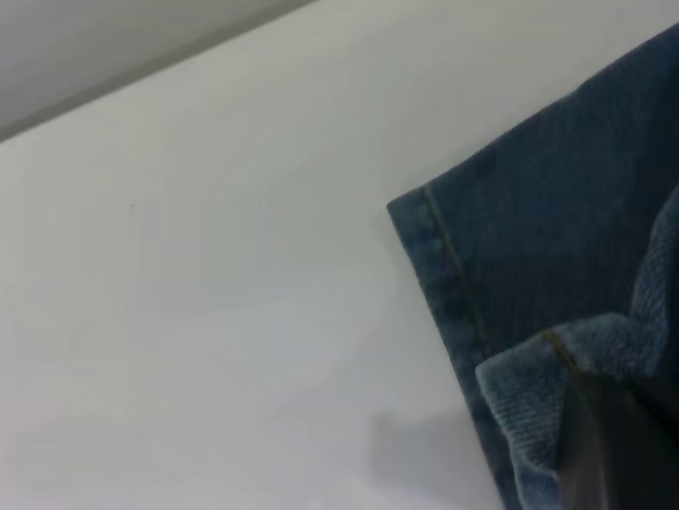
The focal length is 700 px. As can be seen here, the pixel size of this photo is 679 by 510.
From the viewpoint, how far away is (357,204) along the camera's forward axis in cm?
29.9

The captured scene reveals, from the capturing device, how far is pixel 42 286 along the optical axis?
338 millimetres

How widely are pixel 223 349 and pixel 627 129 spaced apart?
0.19 metres

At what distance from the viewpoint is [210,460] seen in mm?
302

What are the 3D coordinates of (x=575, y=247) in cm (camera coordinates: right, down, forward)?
(8.8, -0.3, 26.3)

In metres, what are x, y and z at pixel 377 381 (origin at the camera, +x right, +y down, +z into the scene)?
(0.015, 0.051, 0.286)

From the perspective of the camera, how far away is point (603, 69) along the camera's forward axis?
0.27 meters

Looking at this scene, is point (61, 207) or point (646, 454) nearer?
point (646, 454)

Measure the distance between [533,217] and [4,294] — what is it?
24.8cm

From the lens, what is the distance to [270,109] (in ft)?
1.04

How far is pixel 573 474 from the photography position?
0.12 meters

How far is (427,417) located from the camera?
0.912 feet

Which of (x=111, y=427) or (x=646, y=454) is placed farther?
(x=111, y=427)

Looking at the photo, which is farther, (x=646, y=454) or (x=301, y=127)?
(x=301, y=127)

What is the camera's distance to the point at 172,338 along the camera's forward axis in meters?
0.32

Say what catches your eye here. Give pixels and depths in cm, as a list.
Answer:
- leg (553, 248): 26.5 cm

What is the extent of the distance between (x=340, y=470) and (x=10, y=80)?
275mm

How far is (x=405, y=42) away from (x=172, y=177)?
120mm
